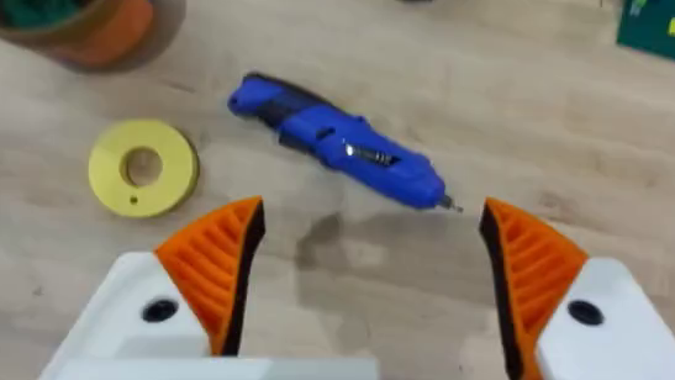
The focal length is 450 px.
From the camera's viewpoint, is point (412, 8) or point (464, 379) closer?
point (464, 379)

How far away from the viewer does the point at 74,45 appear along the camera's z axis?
14.04 inches

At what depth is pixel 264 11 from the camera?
0.439 meters

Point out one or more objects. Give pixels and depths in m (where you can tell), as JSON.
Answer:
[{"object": "bucket", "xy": [80, 16], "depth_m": 0.333}, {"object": "ring", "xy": [143, 167]}, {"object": "screwdriver", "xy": [336, 144], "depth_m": 0.377}]

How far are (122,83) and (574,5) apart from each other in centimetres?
44.8

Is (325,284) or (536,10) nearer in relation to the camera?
(325,284)

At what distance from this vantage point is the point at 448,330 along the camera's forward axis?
1.320ft

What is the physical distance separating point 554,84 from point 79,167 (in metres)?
0.452

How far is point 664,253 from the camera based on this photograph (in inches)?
16.18

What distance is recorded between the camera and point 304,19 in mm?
439

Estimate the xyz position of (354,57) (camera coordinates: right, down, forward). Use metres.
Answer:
(0.017, -0.128, 0.434)

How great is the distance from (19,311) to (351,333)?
285mm

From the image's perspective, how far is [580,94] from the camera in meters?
0.430

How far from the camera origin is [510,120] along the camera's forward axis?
1.399 feet

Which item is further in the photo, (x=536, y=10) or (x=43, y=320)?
(x=536, y=10)

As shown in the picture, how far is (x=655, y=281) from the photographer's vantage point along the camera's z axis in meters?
0.408

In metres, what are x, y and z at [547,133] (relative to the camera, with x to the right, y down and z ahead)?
(0.202, -0.054, 0.425)

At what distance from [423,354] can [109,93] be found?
14.68 inches
